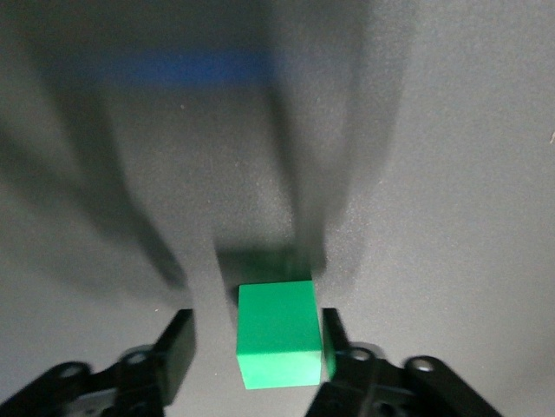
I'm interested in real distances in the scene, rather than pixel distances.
Going straight from the spot at column 366, row 34 to the spot at column 404, row 233 covers 82 mm.
Seen from the camera, the spot at column 177, row 163 lies at a depth of 112 mm.
In terms of distance to the camera, between the spot at column 366, row 34 and the spot at column 420, row 321 the larger belongs to the spot at column 420, row 321.
The camera depth at the spot at column 434, row 150 is 114 mm.
The Euclidean distance from the spot at column 21, row 39 to the spot at column 177, row 163 measures 50 mm.
Comparing how far the spot at column 404, row 233 and the spot at column 500, row 101 are from the camera, the farther is the spot at column 404, row 233.
